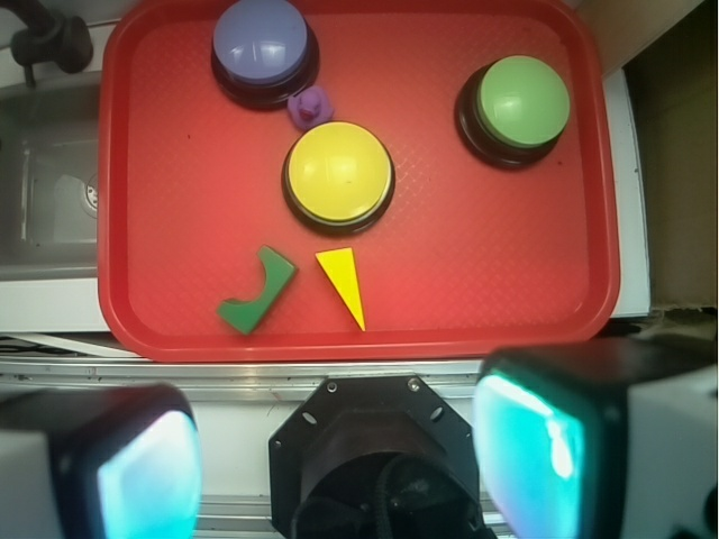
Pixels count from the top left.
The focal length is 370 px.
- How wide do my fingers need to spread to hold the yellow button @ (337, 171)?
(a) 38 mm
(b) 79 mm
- (b) 79 mm
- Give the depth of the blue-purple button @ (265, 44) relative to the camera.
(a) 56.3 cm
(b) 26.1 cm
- (b) 26.1 cm
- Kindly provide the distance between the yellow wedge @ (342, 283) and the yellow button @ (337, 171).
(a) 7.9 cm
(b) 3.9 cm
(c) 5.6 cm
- (a) 7.9 cm
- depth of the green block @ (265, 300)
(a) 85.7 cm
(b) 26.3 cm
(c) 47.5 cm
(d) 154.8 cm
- (b) 26.3 cm
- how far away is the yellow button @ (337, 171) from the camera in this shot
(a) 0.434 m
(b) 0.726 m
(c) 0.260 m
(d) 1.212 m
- (c) 0.260 m
